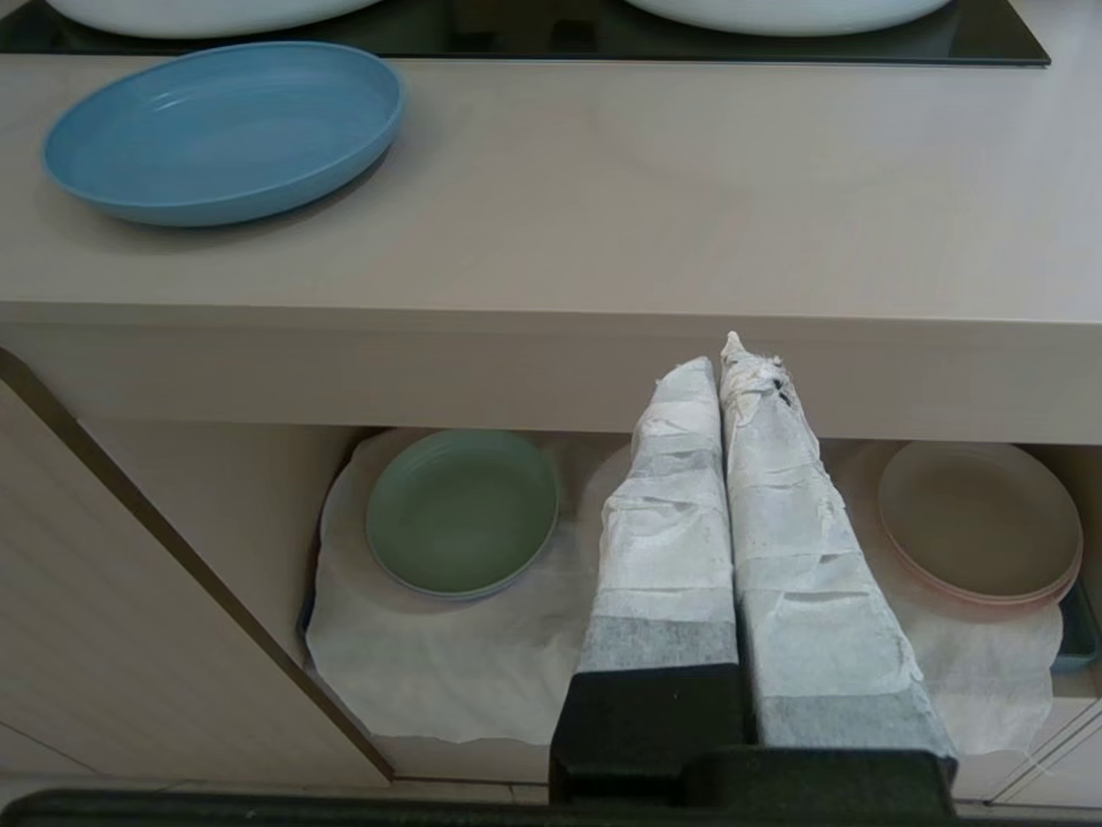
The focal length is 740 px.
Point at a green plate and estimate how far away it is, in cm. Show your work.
Pixel: (463, 514)
Edges: (367, 508), (557, 517)
Apparent size = sqrt((557 - 367)^2 + (517 - 508)^2) = 190 px
Real size: about 19.3 cm
Distance from the camera = focal length * real size / apparent size = 740 * 19.3 / 190 = 75.2 cm
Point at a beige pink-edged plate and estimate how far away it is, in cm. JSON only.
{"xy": [978, 522], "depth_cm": 72.3}
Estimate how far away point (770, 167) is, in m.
0.411
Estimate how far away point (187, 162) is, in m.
0.414
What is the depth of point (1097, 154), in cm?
42.1
